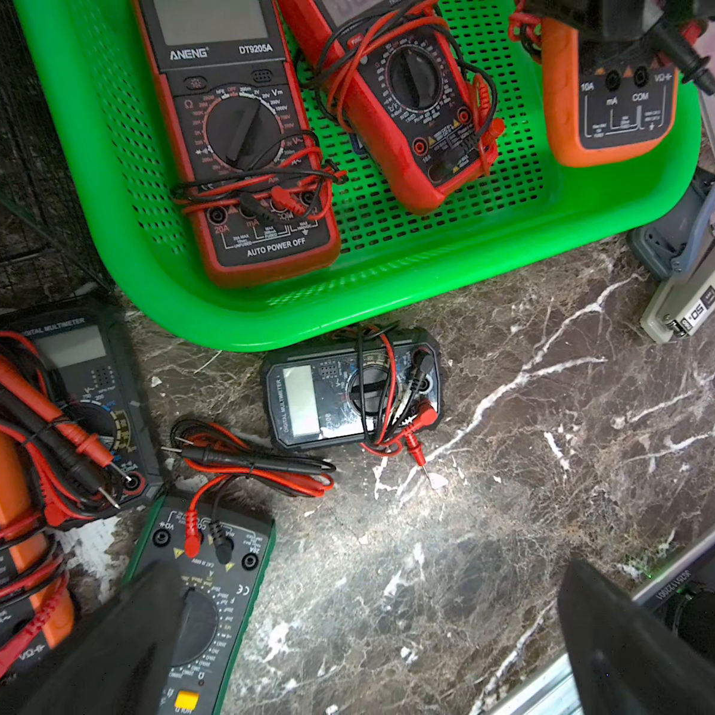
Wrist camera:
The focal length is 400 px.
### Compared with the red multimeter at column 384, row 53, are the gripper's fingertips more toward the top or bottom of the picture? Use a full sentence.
The gripper's fingertips are closer to the bottom edge than the red multimeter at column 384, row 53.

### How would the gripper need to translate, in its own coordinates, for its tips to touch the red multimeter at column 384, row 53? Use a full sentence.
The arm brings its fingertips to the red multimeter at column 384, row 53 by translating the gripper 1.0 centimeters to the right, 13.4 centimeters up and 24.4 centimeters forward.

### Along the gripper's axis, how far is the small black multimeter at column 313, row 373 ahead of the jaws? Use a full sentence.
Projected onto the approach axis, the distance from the fingertips to the small black multimeter at column 313, row 373 comes to 16.2 centimeters.

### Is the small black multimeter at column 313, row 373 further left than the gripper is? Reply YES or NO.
YES

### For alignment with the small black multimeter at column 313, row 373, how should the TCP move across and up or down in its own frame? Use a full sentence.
The in-plane displacement from the gripper axis to the small black multimeter at column 313, row 373 amounts to 3.6 centimeters to the left and 3.7 centimeters down.

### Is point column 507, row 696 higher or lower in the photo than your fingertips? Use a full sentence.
In the photo, point column 507, row 696 appears lower than the fingertips.

